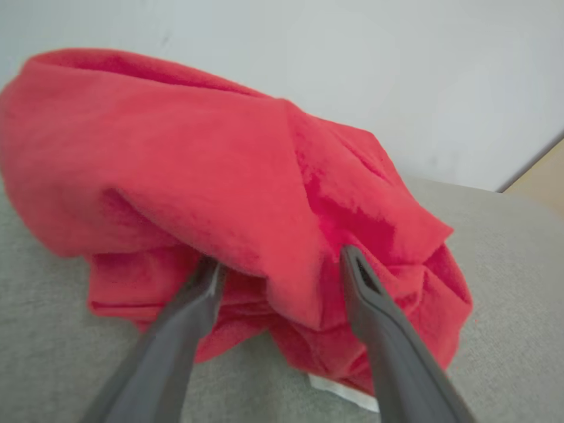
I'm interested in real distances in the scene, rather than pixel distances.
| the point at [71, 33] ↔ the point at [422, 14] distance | 48.5cm |
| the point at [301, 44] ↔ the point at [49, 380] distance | 46.6cm |
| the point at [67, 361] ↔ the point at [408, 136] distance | 65.6cm |
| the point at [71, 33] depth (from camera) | 33.6cm |
